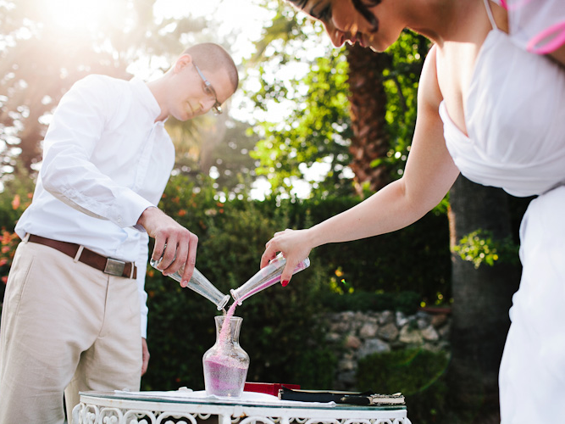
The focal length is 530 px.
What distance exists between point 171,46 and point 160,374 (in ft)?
44.6

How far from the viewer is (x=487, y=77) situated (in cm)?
103

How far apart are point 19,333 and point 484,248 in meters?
4.46

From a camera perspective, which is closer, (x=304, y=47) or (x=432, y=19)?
(x=432, y=19)

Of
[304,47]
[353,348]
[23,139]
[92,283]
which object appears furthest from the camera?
[23,139]

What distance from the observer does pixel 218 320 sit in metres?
2.12

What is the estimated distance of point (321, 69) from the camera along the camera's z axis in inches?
491

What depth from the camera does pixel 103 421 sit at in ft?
5.92

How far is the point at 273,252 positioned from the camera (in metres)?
1.99

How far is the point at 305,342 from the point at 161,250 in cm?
423

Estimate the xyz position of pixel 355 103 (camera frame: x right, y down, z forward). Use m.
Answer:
(1.26, -1.88, 9.18)

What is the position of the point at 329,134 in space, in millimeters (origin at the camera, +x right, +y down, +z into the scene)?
(1121, -1866, 12803)

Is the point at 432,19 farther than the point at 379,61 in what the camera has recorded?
No

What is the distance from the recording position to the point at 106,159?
2.54m

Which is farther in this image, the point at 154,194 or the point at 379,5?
the point at 154,194

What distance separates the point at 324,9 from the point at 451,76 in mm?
338

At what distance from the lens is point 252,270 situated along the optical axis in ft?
19.1

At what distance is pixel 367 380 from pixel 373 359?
0.24 metres

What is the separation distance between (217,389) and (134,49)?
15.0 meters

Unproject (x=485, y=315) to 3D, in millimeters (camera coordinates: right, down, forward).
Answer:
(2214, 1130, 5802)

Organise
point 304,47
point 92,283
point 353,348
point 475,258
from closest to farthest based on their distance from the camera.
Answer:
point 92,283 < point 475,258 < point 353,348 < point 304,47

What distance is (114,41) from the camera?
15.3 metres

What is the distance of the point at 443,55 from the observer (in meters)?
1.29
